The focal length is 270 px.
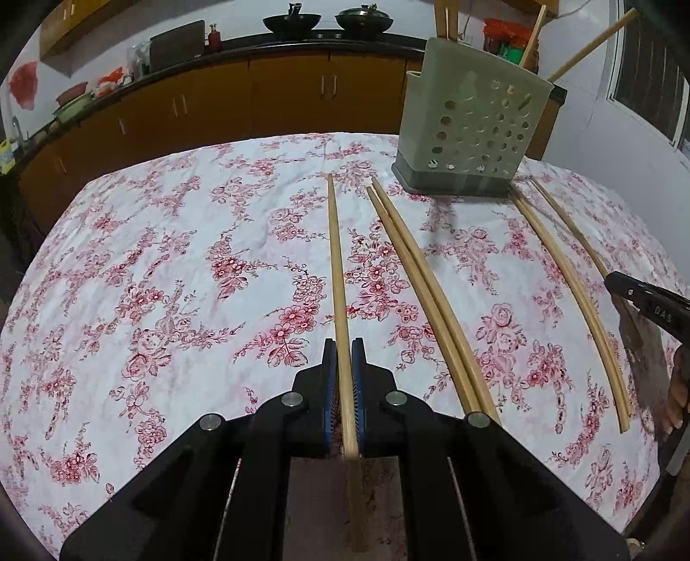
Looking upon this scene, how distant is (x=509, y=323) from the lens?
0.14 m

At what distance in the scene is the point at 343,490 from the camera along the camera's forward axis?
88mm

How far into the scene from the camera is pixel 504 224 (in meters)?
0.21

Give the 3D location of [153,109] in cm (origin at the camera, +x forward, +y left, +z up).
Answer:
(89.5, 99.3, 88.8)

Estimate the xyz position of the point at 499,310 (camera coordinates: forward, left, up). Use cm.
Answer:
(15.1, -10.0, -2.0)

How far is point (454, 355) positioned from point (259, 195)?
19.5 cm

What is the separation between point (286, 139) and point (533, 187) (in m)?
0.34

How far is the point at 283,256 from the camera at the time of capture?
170 mm

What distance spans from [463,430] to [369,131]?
4.805 ft

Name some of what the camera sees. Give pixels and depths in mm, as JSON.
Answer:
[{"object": "red floral cloth", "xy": [173, 268], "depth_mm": 160}, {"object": "long wooden chopstick", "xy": [335, 263], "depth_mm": 164}, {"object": "perforated grey-green utensil holder", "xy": [468, 136], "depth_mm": 186}]

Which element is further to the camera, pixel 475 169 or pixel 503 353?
pixel 475 169

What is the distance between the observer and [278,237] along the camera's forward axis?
18.3 cm

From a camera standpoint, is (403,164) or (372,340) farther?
(403,164)

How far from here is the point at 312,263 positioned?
169 millimetres

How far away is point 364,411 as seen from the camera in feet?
0.25

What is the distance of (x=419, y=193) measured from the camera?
22.9 centimetres

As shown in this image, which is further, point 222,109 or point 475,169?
point 222,109
